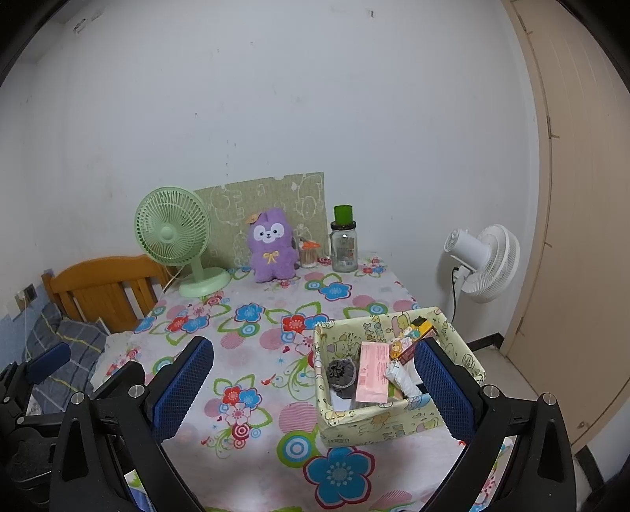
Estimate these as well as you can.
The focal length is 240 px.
(1) Relative to the camera, where is the pink packet? Axes are x right, y down, z forward; units are centimetres.
Solution: [7.4, 14.0, 27.1]
(2) Determine the vector, in centimetres, from the camera's origin to the purple plush toy, with components along x right, y down, z forward.
Solution: [-10.9, -3.7, 67.7]
(3) Determine the 3D coordinates of the white floor fan in the camera frame, defined as x right, y down, z forward, and express them in centimetres.
Solution: [58.9, -3.8, 66.0]
